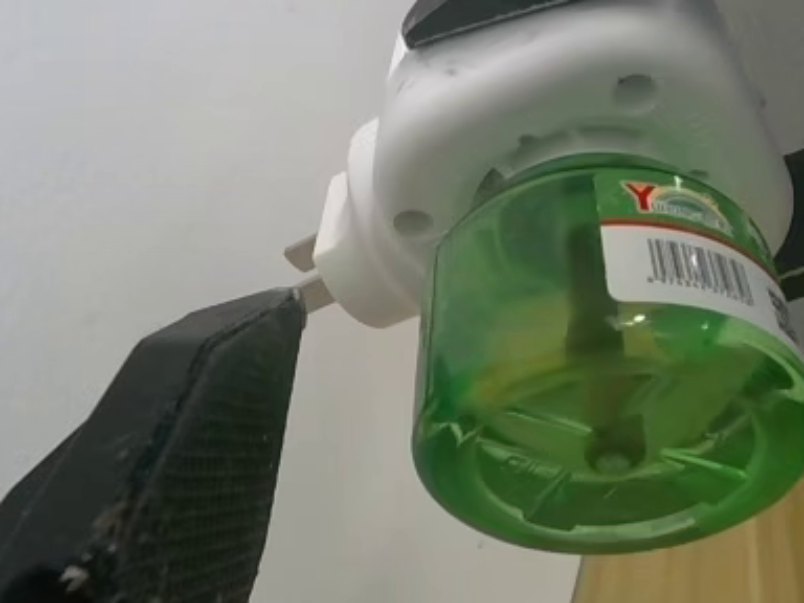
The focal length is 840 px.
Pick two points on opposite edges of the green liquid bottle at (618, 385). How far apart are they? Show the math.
Real size ≈ 4.6 cm
Edge pixels: (607, 551), (634, 160)
Size in the image = √((634 − 607)² + (551 − 160)²) = 392 px
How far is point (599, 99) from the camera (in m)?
0.10
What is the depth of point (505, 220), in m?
0.10
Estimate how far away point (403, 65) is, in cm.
11.2
